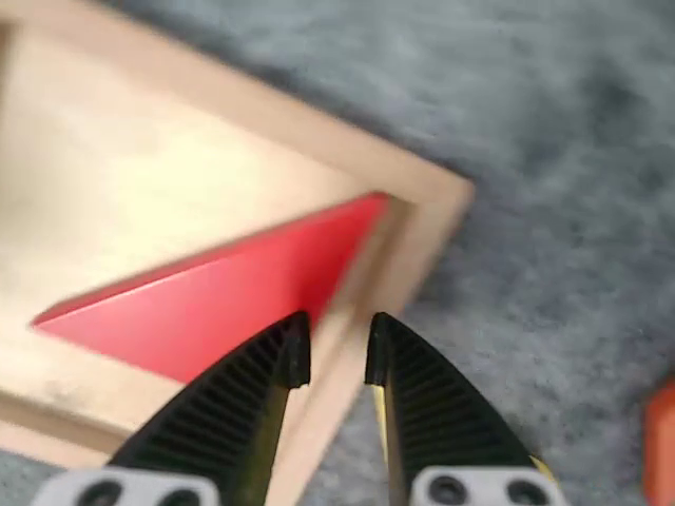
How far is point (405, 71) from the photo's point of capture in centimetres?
11.4

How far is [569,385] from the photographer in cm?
14.3

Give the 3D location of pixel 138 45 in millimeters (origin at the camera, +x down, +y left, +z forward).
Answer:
(-45, 46, 104)

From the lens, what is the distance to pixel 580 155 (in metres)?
0.120

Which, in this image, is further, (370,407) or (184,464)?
(370,407)

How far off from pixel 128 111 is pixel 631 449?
0.175 metres

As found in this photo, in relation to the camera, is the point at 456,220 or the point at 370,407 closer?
the point at 456,220

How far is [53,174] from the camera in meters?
0.121

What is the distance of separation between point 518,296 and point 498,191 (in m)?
0.031

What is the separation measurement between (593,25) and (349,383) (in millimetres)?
108

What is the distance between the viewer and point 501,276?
131 mm

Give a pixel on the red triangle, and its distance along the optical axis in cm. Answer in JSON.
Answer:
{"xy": [212, 306], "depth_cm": 12.8}

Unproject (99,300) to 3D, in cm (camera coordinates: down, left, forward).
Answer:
(1.3, 6.7, 12.8)

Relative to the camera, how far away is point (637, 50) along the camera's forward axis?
111 mm

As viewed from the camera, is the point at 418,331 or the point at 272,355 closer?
the point at 272,355

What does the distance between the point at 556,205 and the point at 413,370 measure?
0.059 m

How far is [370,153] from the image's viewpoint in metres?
0.110

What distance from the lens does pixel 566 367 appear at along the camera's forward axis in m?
0.142
